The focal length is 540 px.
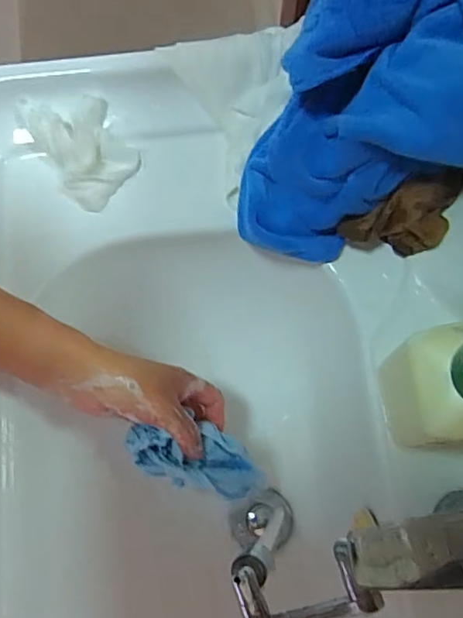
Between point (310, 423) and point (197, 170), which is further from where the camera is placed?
point (310, 423)

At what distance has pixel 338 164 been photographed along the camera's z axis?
421 mm

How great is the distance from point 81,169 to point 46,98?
6.9 centimetres

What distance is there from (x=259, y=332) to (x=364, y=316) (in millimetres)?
118

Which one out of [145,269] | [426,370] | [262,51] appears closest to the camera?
[426,370]

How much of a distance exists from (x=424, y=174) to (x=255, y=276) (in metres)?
0.173

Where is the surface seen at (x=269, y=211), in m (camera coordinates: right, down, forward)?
(0.031, -0.078, 0.456)

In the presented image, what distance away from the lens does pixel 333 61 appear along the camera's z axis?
1.288ft

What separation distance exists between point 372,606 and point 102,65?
18.06 inches

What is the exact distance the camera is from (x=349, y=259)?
18.98 inches

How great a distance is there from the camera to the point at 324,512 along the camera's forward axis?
1.746ft

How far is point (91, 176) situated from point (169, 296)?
131 millimetres

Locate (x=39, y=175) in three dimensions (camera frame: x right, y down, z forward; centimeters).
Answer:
(-17.0, -11.6, 49.4)

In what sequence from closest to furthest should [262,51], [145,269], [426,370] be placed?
1. [426,370]
2. [262,51]
3. [145,269]

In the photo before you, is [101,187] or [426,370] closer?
[426,370]

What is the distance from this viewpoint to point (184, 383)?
444mm

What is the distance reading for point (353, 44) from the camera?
39.8cm

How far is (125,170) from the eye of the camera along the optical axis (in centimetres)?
49.4

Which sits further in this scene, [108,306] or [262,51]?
[108,306]

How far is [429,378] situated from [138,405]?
20.6cm

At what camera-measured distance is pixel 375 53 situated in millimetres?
408

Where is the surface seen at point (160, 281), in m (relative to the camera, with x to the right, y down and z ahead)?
(-0.068, -0.025, 0.530)

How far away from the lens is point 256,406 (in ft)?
1.846
